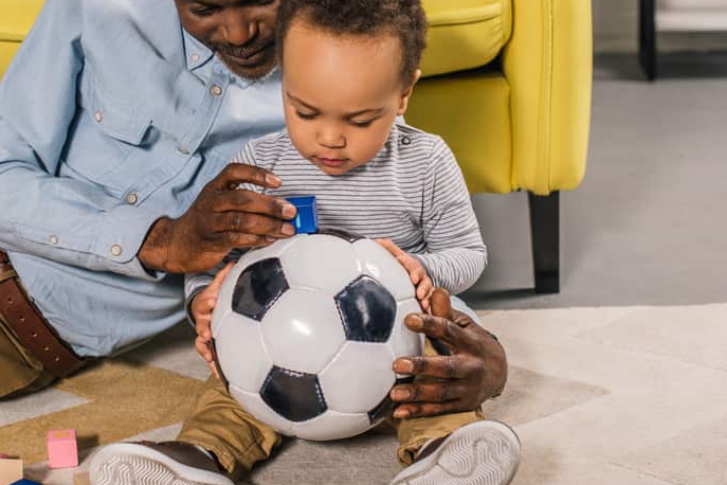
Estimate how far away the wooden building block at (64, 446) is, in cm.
142.0
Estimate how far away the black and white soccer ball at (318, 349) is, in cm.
122.6
